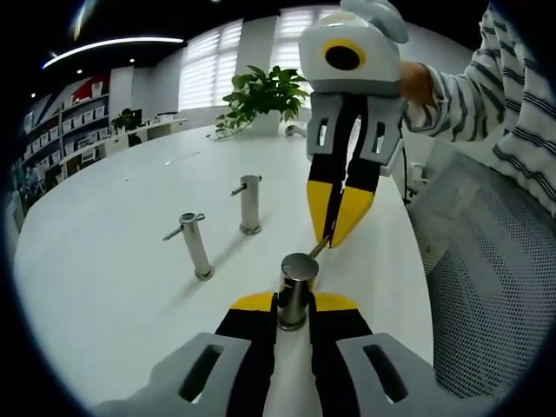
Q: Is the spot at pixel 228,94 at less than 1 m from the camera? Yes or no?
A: No
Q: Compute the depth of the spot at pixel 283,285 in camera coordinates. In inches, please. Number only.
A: 3.8
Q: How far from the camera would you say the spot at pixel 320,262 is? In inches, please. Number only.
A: 7.1
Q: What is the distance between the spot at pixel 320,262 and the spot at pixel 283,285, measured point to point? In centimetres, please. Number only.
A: 9.3
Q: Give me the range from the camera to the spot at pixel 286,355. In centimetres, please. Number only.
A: 9.9
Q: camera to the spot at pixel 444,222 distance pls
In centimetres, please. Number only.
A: 22.2
